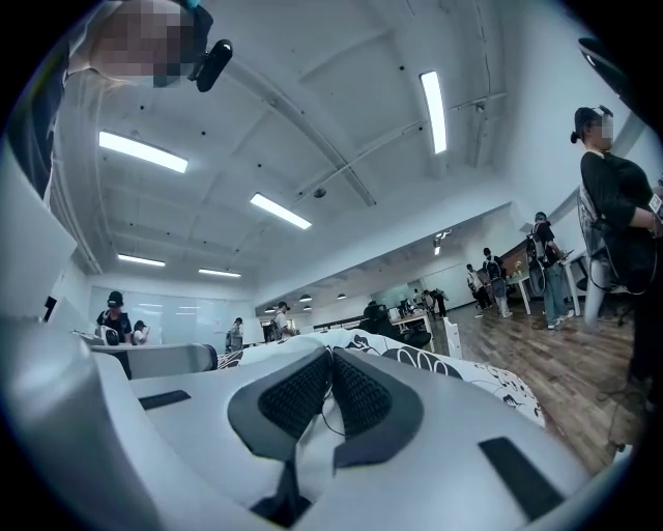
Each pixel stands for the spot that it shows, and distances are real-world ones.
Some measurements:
A straight line from the point at (270, 235) to the point at (345, 240) would be 7.0 feet long.
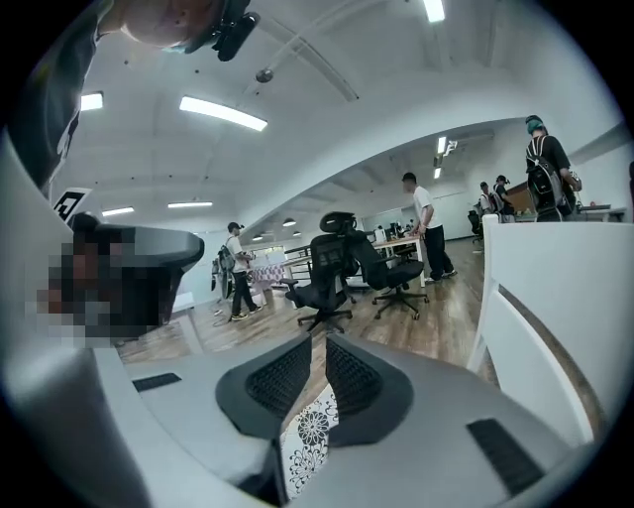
A straight line from the point at (297, 173) to the point at (344, 133) would be 4.2 feet long.
